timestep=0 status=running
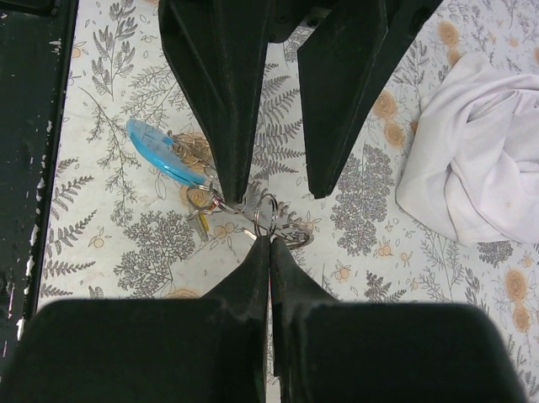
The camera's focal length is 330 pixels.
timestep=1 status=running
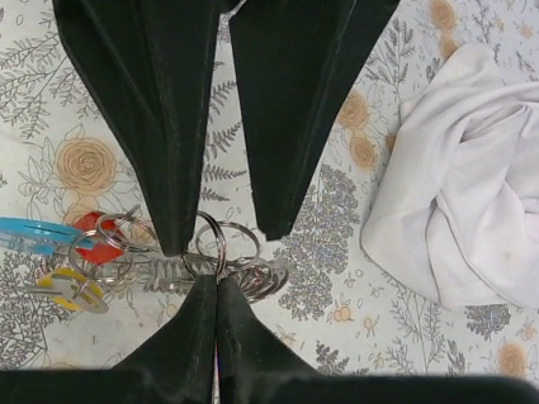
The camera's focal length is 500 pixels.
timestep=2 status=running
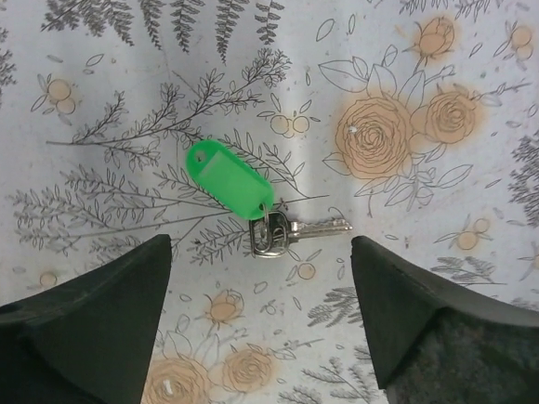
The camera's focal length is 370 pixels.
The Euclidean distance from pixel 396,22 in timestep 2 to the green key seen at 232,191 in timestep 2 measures four inches.
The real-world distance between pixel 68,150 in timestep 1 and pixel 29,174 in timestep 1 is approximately one inch.
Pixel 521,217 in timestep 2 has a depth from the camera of eight inches.
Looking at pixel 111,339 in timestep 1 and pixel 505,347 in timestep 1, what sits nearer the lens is pixel 111,339 in timestep 1.
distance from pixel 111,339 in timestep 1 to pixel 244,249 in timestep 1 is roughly five inches
